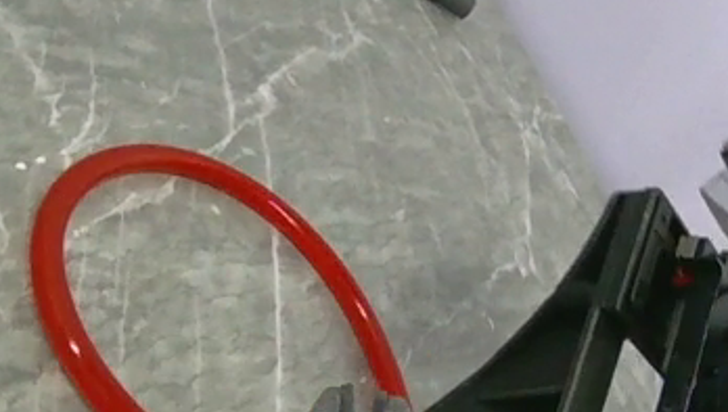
What's nearer the camera in this picture, the spot at (229,258) or the spot at (365,65)?
The spot at (229,258).

quick q: the spot at (243,293) farther from cam than the spot at (459,241)?
No.

Which is further off, the spot at (149,310) or the spot at (371,113)?
The spot at (371,113).

How far is the spot at (319,348) from me, looking through this camera? Roughly is fine. Spell it out.
Forty-three centimetres.

Length of the straight line joining the spot at (319,348) and the spot at (243,293)? Roughly is fine. Spell it out.
Four centimetres.

Please give distance of the spot at (371,113) from the spot at (459,241). Roughly is fine. Spell it out.
Ten centimetres.

